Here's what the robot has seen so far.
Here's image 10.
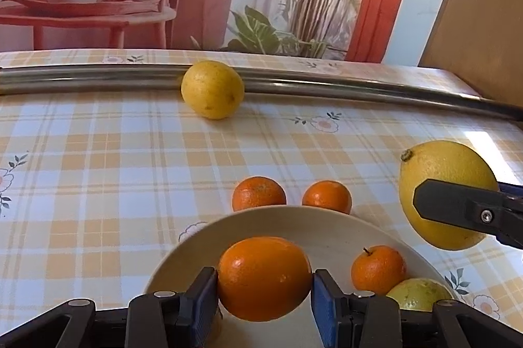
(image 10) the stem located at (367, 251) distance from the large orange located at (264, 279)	12.1 centimetres.
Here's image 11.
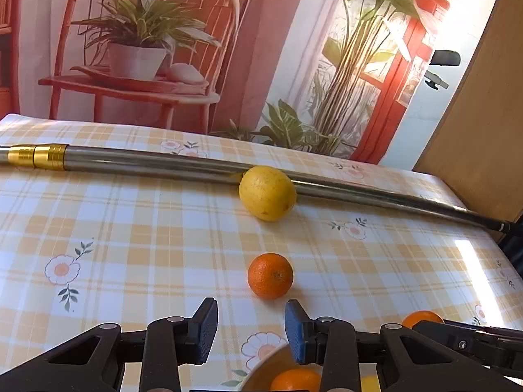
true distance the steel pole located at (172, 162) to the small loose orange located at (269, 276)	17.1 centimetres.
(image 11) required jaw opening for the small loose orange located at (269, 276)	3.8 centimetres.
